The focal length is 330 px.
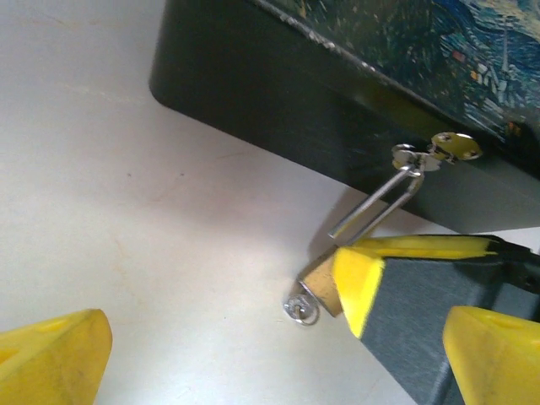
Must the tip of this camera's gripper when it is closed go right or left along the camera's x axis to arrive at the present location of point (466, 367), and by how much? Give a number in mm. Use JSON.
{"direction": "right", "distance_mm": 49}

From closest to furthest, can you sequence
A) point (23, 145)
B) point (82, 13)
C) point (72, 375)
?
point (72, 375) < point (23, 145) < point (82, 13)

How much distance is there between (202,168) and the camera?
167 mm

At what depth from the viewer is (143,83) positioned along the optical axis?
0.163 m

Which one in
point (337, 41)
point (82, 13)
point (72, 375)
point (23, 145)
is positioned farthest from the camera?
point (82, 13)

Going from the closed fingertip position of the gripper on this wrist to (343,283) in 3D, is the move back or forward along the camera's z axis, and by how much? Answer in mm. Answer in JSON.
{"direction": "forward", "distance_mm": 57}

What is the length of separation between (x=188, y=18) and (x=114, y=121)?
0.224 ft

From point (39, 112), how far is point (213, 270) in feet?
0.338

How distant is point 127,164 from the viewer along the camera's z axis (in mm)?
152

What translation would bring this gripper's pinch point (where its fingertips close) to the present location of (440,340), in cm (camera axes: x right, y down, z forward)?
(5.5, 1.2, 1.6)

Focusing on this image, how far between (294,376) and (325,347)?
2.3 centimetres

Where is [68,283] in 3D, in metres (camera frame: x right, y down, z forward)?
(-0.082, 0.034, 0.134)

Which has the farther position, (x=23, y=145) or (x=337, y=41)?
(x=23, y=145)

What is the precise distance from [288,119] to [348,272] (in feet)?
0.242

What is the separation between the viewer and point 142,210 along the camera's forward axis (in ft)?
0.496

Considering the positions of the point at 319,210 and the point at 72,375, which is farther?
the point at 319,210

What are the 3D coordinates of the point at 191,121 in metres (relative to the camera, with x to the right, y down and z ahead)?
(-0.041, -0.040, 0.169)

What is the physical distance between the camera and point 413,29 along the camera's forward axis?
122mm

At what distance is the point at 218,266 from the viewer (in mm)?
161

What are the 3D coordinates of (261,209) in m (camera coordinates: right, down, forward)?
(-0.005, 0.005, 0.177)

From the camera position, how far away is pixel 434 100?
0.119m

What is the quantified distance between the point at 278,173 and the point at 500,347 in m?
0.131

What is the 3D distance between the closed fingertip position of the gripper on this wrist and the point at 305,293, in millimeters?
88

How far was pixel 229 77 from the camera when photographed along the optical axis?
0.132 meters

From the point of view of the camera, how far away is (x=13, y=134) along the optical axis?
136mm

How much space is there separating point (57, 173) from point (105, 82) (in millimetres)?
48
